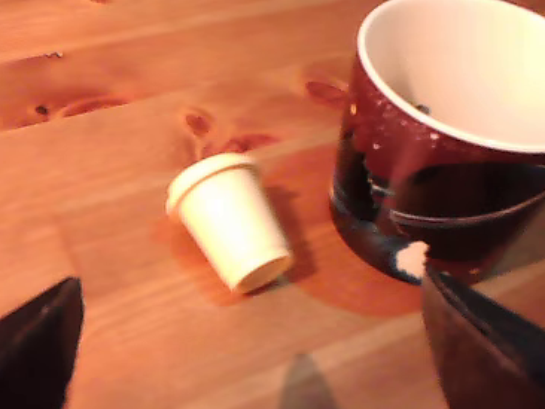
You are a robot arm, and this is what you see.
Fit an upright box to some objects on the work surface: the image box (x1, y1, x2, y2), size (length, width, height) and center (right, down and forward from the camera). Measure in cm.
small beige cup: [165, 153, 293, 293], [3.9, 3.1, 3.6], [-1.6, 1.1, 23.6] cm

